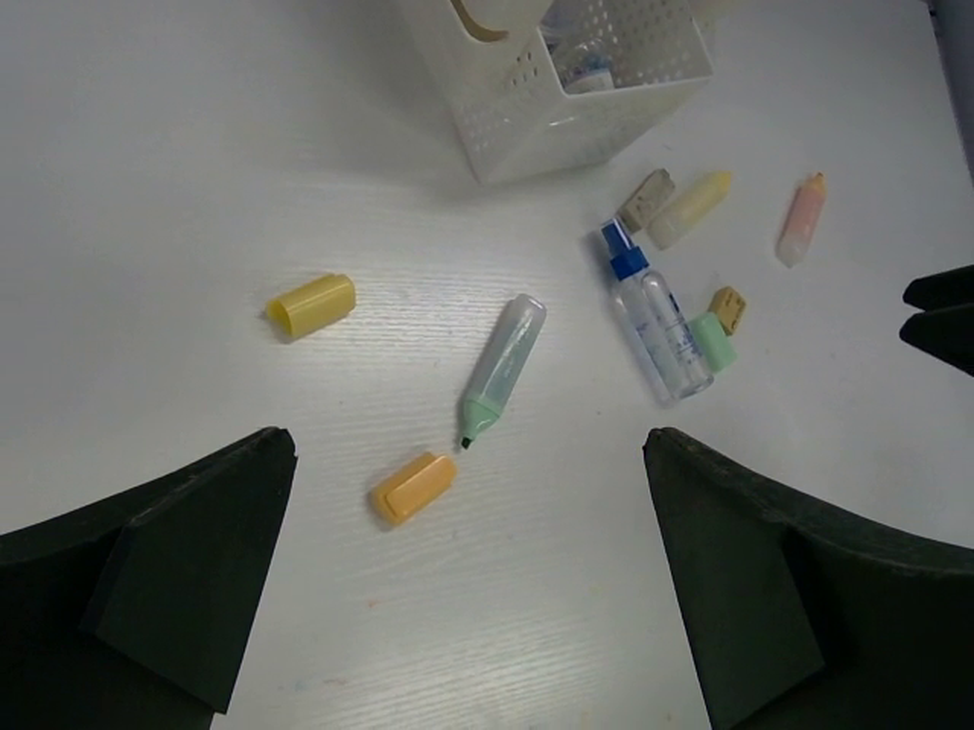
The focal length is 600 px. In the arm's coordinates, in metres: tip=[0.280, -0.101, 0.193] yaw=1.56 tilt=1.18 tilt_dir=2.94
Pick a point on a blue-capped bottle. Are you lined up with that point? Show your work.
Blue-capped bottle: pixel (647, 300)
Spot straight below the gripper: (332, 484)
Offset right in the picture ≈ 0.196 m
Offset up in the picture ≈ 0.123 m
Picture right, in the arm's axes = (cos(yaw), sin(yaw)) = (cos(1.56), sin(1.56)) = (0.011, 1.000)
Picture up, in the arm's axes = (-sin(yaw), cos(yaw)) = (-1.000, 0.011)
Move = offset right × picture right + offset up × picture up = 0.196 × (0.011, 1.000) + 0.123 × (-1.000, 0.011) = (-0.121, 0.197) m
Goal = tip + move = (0.280, -0.101) + (-0.121, 0.197) = (0.159, 0.096) m
Length of the move = √((-0.121)² + 0.197²) = 0.231 m
Lined up (within 0.02 m)? 0.231 ≥ 0.02, so no
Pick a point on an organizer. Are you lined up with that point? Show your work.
Organizer: pixel (522, 128)
Spot straight below the gripper: (332, 484)
Offset right in the picture ≈ 0.078 m
Offset up in the picture ≈ 0.189 m
Picture right, in the arm's axes = (cos(yaw), sin(yaw)) = (cos(1.56), sin(1.56)) = (0.011, 1.000)
Picture up, in the arm's axes = (-sin(yaw), cos(yaw)) = (-1.000, 0.011)
Move = offset right × picture right + offset up × picture up = 0.078 × (0.011, 1.000) + 0.189 × (-1.000, 0.011) = (-0.188, 0.080) m
Goal = tip + move = (0.280, -0.101) + (-0.188, 0.080) = (0.092, -0.021) m
Length of the move = √((-0.188)² + 0.080²) = 0.204 m
Lined up (within 0.02 m)? 0.204 ≥ 0.02, so no
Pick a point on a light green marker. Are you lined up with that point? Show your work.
Light green marker: pixel (519, 326)
Spot straight below the gripper: (332, 484)
Offset right in the picture ≈ 0.105 m
Offset up in the picture ≈ 0.096 m
Picture right, in the arm's axes = (cos(yaw), sin(yaw)) = (cos(1.56), sin(1.56)) = (0.011, 1.000)
Picture up, in the arm's axes = (-sin(yaw), cos(yaw)) = (-1.000, 0.011)
Move = offset right × picture right + offset up × picture up = 0.105 × (0.011, 1.000) + 0.096 × (-1.000, 0.011) = (-0.095, 0.106) m
Goal = tip + move = (0.280, -0.101) + (-0.095, 0.106) = (0.185, 0.005) m
Length of the move = √((-0.095)² + 0.106²) = 0.142 m
Lined up (within 0.02 m)? 0.142 ≥ 0.02, so no
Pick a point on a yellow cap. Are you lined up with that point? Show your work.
Yellow cap: pixel (315, 304)
Spot straight below the gripper: (332, 484)
Offset right in the picture ≈ -0.017 m
Offset up in the picture ≈ 0.088 m
Picture right, in the arm's axes = (cos(yaw), sin(yaw)) = (cos(1.56), sin(1.56)) = (0.011, 1.000)
Picture up, in the arm's axes = (-sin(yaw), cos(yaw)) = (-1.000, 0.011)
Move = offset right × picture right + offset up × picture up = -0.017 × (0.011, 1.000) + 0.088 × (-1.000, 0.011) = (-0.088, -0.016) m
Goal = tip + move = (0.280, -0.101) + (-0.088, -0.016) = (0.192, -0.117) m
Length of the move = √((-0.088)² + (-0.016)²) = 0.089 m
Lined up (within 0.02 m)? 0.089 ≥ 0.02, so no
